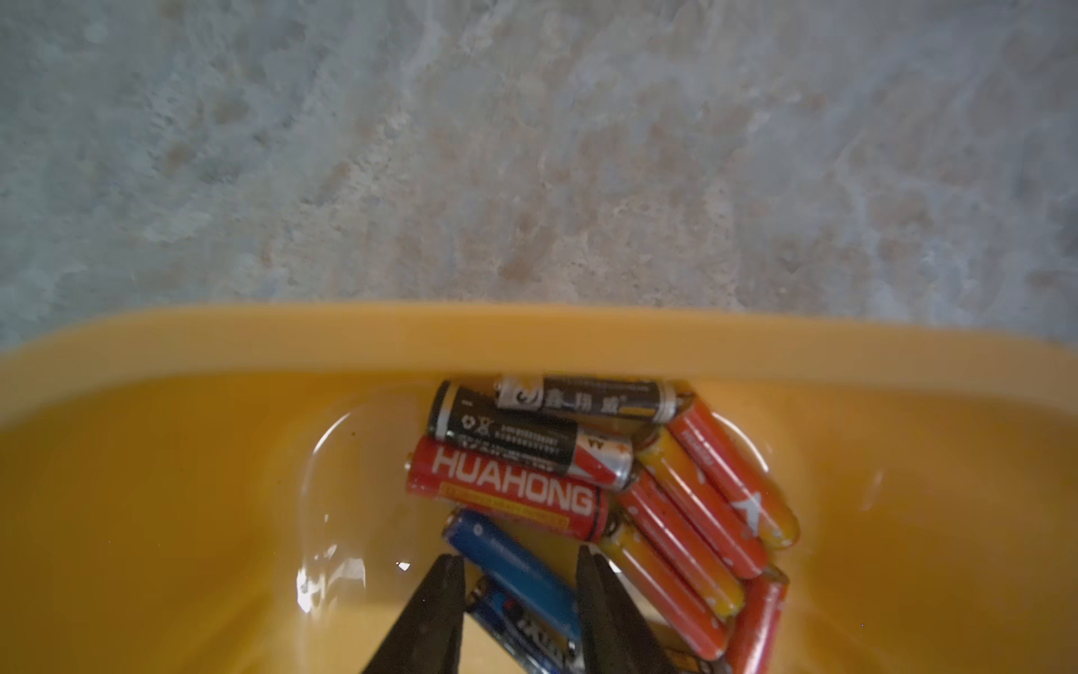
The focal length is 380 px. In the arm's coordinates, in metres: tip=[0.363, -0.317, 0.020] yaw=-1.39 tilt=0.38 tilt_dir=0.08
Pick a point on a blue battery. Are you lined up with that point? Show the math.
Blue battery: at (473, 534)
Spot straight below the gripper: (527, 563)
Offset right in the picture ≈ -0.012 m
Offset up in the picture ≈ 0.010 m
Picture right, in the arm's axes = (cos(yaw), sin(yaw)) = (cos(-1.39), sin(-1.39)) = (0.180, -0.984)
Picture up, in the arm's axes = (-sin(yaw), cos(yaw)) = (0.984, 0.180)
Move = offset right × picture right + offset up × picture up = -0.012 × (0.180, -0.984) + 0.010 × (0.984, 0.180) = (0.008, 0.014) m
Goal = tip + move = (0.363, -0.317) + (0.008, 0.014) = (0.371, -0.303) m
Distance to move = √(0.008² + 0.014²) = 0.016 m
Lined up (within 0.02 m)? 0.016 < 0.02, so yes
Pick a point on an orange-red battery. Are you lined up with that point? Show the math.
Orange-red battery: at (694, 427)
Spot straight below the gripper: (527, 563)
Offset right in the picture ≈ 0.040 m
Offset up in the picture ≈ 0.033 m
Picture right, in the arm's axes = (cos(yaw), sin(yaw)) = (cos(-1.39), sin(-1.39)) = (0.180, -0.984)
Picture up, in the arm's axes = (-sin(yaw), cos(yaw)) = (0.984, 0.180)
Move = offset right × picture right + offset up × picture up = 0.040 × (0.180, -0.984) + 0.033 × (0.984, 0.180) = (0.040, -0.033) m
Goal = tip + move = (0.363, -0.317) + (0.040, -0.033) = (0.403, -0.350) m
Distance to move = √(0.040² + (-0.033)²) = 0.052 m
Lined up (within 0.02 m)? 0.052 ≥ 0.02, so no
